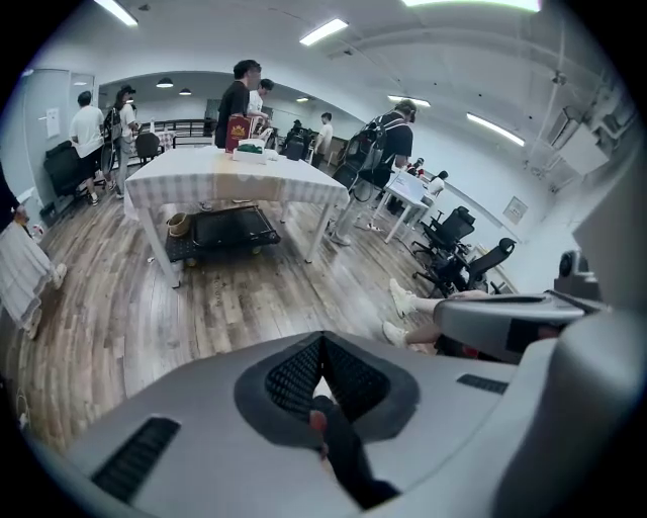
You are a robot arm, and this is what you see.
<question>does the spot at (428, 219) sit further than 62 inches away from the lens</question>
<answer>yes</answer>
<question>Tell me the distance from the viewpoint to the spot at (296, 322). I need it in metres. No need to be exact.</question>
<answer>1.00 metres</answer>
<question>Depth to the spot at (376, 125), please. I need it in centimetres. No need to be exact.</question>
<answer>97 centimetres</answer>
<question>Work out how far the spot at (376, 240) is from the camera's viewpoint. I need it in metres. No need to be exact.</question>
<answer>2.36 metres</answer>
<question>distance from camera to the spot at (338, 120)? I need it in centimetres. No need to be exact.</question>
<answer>433 centimetres</answer>
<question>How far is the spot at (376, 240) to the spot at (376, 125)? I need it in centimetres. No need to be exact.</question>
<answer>165 centimetres</answer>
